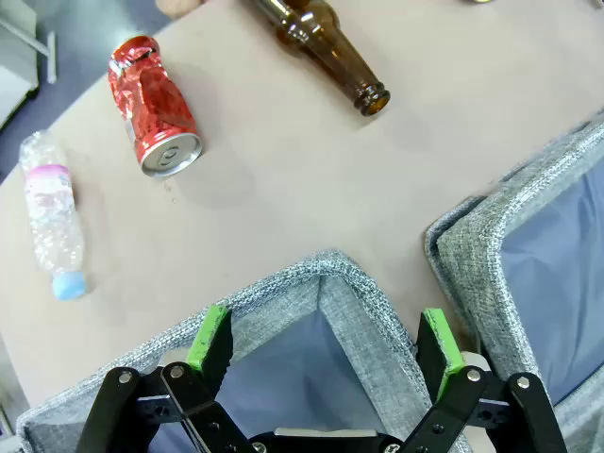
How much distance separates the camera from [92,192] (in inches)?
11.27

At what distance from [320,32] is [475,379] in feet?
0.901

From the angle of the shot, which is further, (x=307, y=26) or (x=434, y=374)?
(x=307, y=26)

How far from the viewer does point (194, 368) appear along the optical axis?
102mm

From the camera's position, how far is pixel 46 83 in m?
1.098

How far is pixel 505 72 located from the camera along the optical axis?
0.263 metres

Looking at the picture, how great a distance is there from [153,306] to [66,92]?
130.4cm

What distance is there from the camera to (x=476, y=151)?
25.9 cm

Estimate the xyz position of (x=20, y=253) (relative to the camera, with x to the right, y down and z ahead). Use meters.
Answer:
(-0.298, 0.021, 0.288)

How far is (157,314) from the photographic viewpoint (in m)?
0.266

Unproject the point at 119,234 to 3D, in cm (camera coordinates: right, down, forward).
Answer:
(-15.6, 0.1, 27.9)

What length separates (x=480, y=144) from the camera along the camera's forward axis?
25.9 cm

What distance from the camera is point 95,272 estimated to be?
0.906 feet

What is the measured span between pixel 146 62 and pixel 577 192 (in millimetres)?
410

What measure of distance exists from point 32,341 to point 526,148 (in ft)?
1.714

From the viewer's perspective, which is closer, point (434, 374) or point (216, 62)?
point (434, 374)
